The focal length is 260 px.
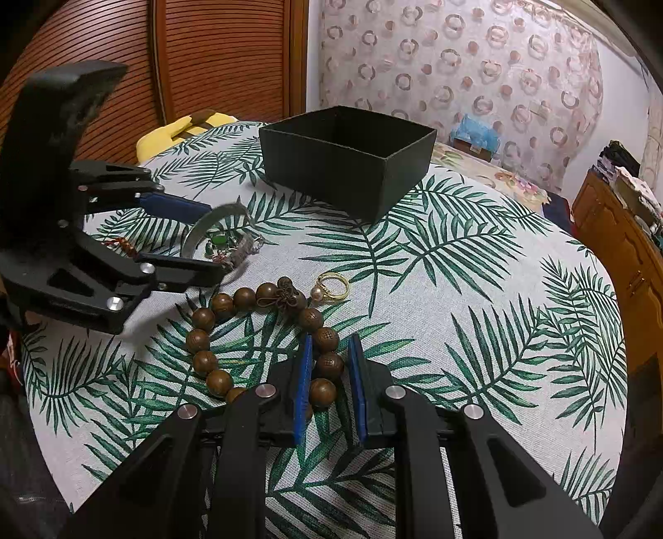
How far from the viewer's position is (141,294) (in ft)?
0.319

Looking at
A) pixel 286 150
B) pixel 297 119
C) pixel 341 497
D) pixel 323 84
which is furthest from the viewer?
pixel 323 84

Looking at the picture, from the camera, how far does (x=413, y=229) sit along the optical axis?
19.5 centimetres

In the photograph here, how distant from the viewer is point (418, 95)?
1512 millimetres

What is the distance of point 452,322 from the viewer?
14.0cm

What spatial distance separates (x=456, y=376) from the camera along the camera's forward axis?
0.390 feet

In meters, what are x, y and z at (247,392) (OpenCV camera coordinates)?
(-0.027, 0.037, 0.075)

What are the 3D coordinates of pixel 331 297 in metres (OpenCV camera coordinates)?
(0.001, 0.010, 0.149)

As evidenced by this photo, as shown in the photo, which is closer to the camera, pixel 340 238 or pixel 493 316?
pixel 493 316

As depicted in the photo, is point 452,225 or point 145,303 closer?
point 145,303

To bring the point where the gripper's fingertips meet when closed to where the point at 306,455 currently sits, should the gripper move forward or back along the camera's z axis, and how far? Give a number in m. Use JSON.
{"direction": "back", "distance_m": 0.034}

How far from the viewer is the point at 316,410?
109 millimetres

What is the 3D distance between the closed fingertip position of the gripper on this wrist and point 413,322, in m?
0.049

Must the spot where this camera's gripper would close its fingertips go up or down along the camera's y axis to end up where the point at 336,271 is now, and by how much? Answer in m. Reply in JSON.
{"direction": "up", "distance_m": 0.042}

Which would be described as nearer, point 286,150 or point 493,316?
point 493,316

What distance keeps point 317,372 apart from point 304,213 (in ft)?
0.432

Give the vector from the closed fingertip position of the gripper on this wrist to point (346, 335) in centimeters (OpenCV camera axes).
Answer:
(0.8, -0.7, 0.6)

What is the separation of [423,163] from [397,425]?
23.5cm

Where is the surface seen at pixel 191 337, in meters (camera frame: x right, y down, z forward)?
(-0.073, 0.030, 0.117)

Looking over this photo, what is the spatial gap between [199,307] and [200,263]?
0.104 ft

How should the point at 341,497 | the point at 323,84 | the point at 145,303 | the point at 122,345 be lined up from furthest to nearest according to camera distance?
the point at 323,84 > the point at 145,303 > the point at 122,345 > the point at 341,497

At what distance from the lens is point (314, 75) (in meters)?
1.731

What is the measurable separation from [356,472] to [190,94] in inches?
43.72

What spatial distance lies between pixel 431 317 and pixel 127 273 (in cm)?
16.6

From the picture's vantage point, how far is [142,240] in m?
0.184

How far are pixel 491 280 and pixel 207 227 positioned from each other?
0.217 m

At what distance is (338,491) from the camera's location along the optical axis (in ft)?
0.275
